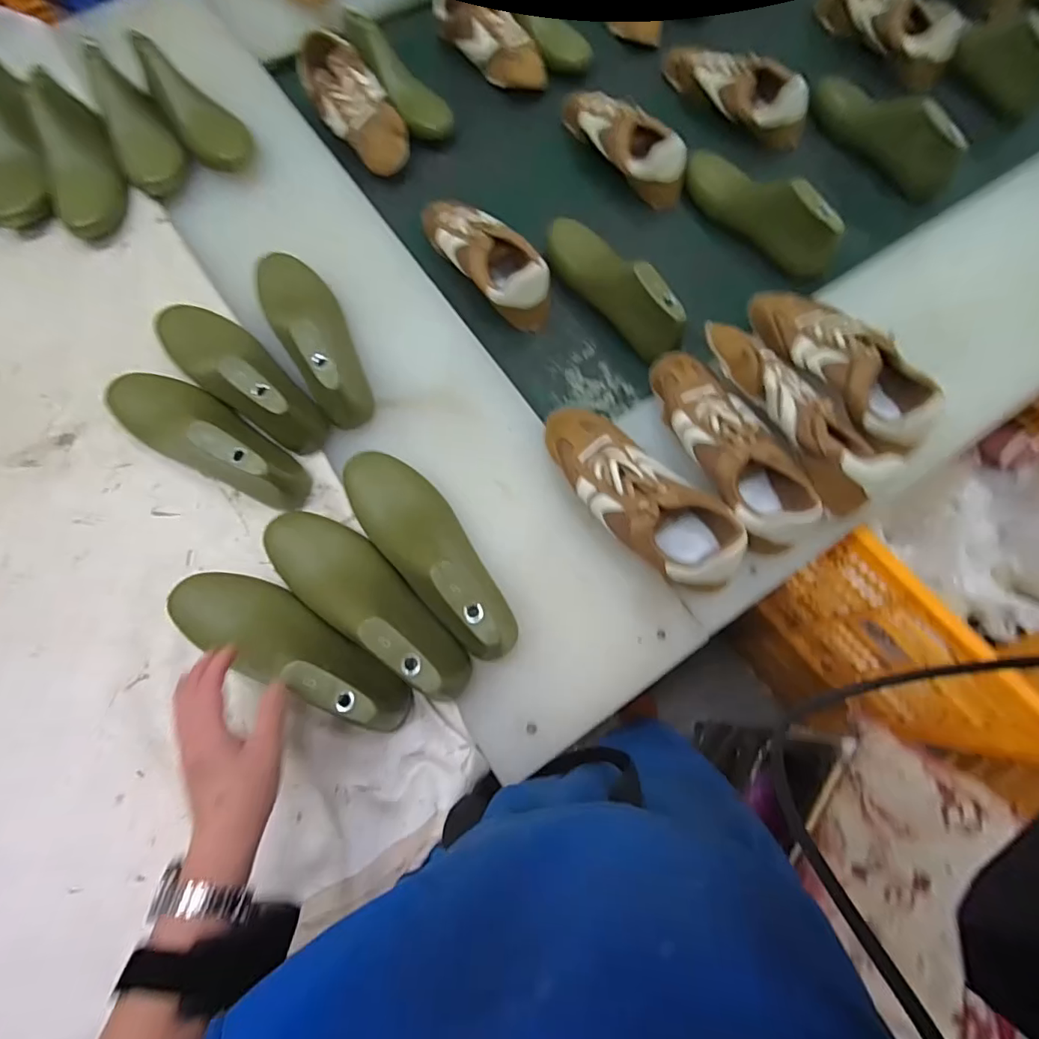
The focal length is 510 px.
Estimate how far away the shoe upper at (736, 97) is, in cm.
78.7
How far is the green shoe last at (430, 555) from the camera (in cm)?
49.3
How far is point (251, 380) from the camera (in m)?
0.53
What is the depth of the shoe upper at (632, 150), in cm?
75.9
